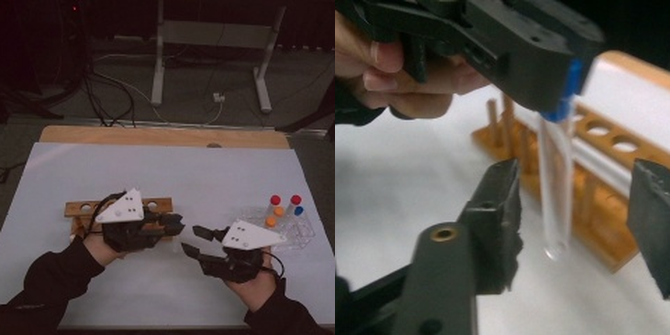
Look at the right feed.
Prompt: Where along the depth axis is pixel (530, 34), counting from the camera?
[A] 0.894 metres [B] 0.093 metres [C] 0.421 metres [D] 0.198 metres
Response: B

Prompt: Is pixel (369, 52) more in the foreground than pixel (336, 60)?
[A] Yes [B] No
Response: A

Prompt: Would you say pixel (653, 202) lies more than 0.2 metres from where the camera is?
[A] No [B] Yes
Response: A

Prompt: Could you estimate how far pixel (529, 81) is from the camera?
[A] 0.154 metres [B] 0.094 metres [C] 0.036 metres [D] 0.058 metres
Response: B

